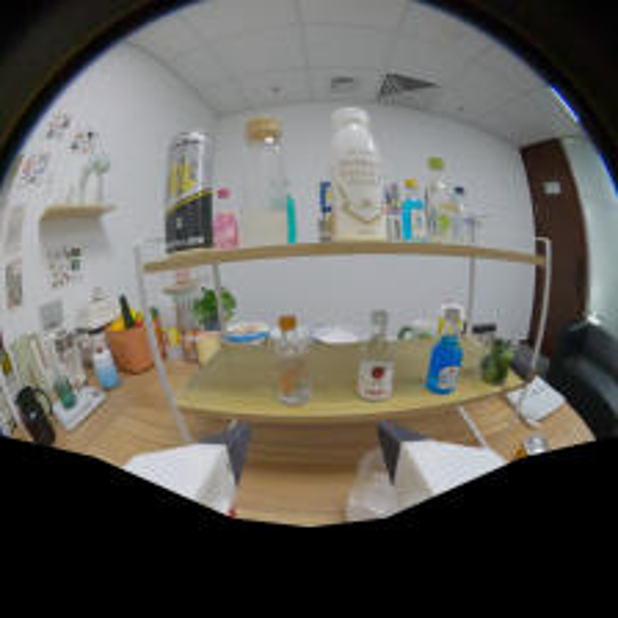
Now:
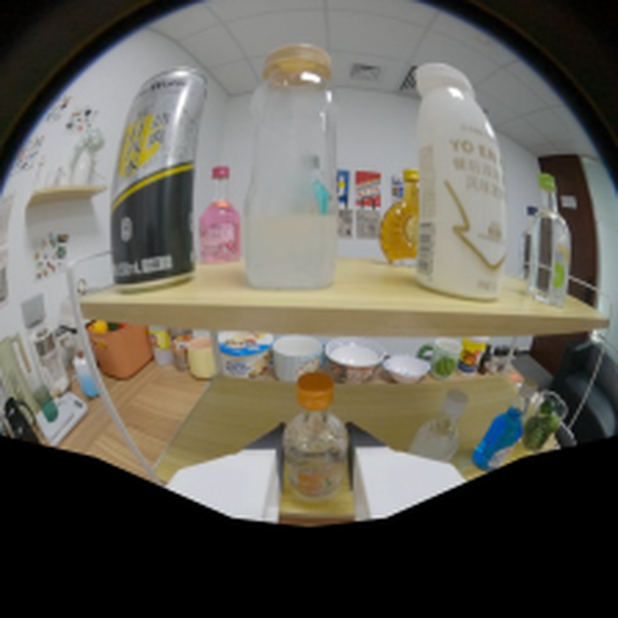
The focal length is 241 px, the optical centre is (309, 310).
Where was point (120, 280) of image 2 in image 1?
[172, 250]
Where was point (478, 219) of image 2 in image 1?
[355, 199]
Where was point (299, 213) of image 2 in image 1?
[265, 211]
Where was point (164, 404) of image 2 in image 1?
[176, 387]
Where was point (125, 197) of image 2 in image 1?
[176, 206]
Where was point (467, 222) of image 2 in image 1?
[348, 201]
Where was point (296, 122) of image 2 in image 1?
[262, 168]
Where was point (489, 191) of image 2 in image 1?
[361, 183]
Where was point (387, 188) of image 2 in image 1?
hidden
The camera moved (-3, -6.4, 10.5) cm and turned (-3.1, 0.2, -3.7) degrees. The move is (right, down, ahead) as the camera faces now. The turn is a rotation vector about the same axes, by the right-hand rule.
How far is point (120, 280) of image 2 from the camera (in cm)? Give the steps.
Match in image 1: (172, 250)
Lens distortion: too large to triangulate
Estimated depth ≈ 9.9 cm
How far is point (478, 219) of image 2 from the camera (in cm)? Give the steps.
Match in image 1: (355, 199)
Lens distortion: too large to triangulate
Estimated depth ≈ 8.2 cm
